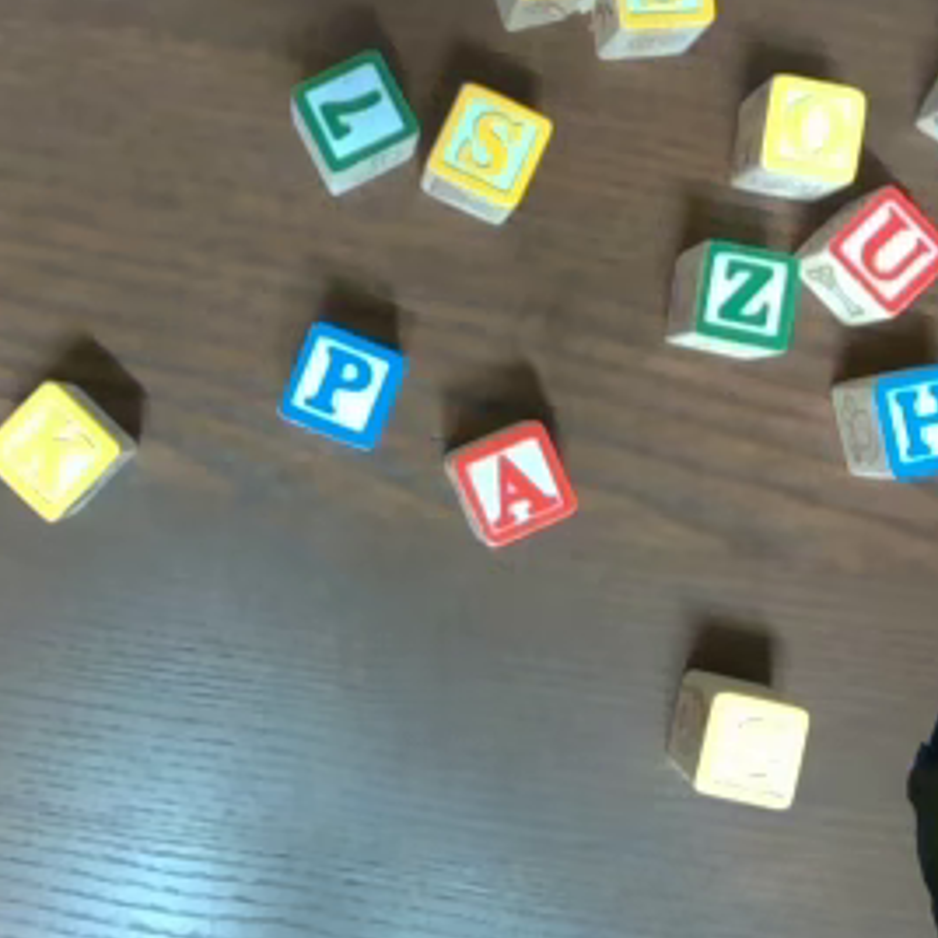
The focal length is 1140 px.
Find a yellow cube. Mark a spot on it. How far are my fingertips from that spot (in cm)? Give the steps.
Where the fingertips would meet: at (370, 767), depth ≈ 9.5 cm
Yellow cube: at (488, 152), depth ≈ 34.2 cm
Forward = object depth - fingertip depth = 34.2 - 9.5 = 24.7 cm
Right of the fingertips ≈ 3.3 cm
Down from the fingertips ≈ -9.7 cm
Straight-line distance = √(forward² + right² + down²) = √(24.7² + 3.3² + (-9.7)²) = 26.7 cm
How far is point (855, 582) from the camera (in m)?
0.369
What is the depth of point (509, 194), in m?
0.342
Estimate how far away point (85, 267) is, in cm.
36.5
